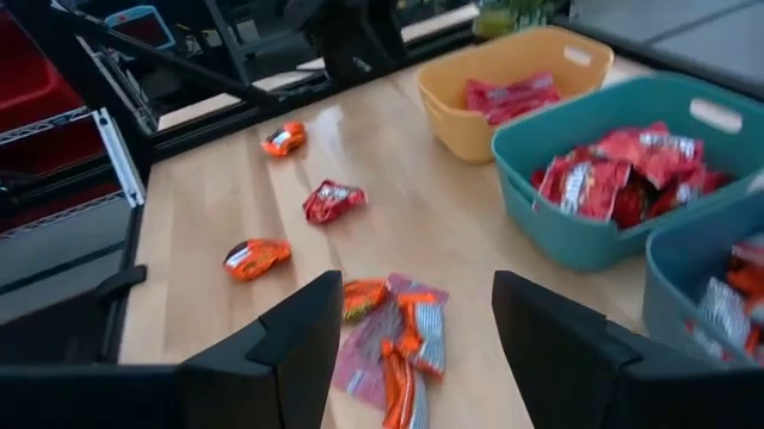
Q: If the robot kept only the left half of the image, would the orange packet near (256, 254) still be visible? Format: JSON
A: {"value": "yes"}
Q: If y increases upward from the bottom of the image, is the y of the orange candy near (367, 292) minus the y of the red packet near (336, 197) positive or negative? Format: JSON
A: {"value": "negative"}
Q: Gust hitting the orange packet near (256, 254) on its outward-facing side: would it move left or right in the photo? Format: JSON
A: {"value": "right"}
